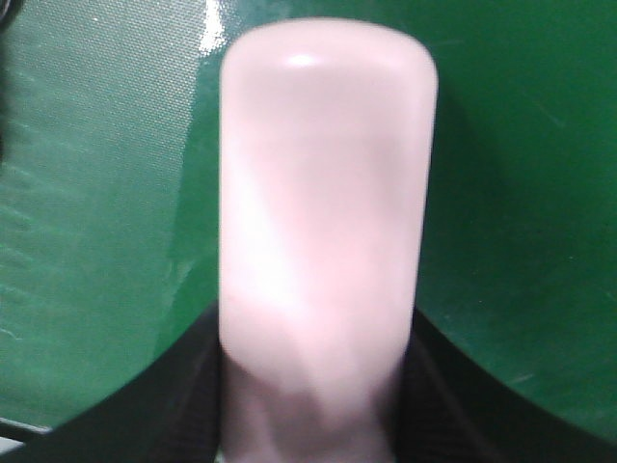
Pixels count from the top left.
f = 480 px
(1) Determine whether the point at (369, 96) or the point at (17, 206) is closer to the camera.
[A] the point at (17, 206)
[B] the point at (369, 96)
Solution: B
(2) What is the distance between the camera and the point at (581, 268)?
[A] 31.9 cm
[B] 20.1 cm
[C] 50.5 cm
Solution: B
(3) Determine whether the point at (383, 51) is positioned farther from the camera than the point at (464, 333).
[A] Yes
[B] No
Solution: B
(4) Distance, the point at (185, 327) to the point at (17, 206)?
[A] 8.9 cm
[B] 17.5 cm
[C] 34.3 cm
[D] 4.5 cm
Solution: A
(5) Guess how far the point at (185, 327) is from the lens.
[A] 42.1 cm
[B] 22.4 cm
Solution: B
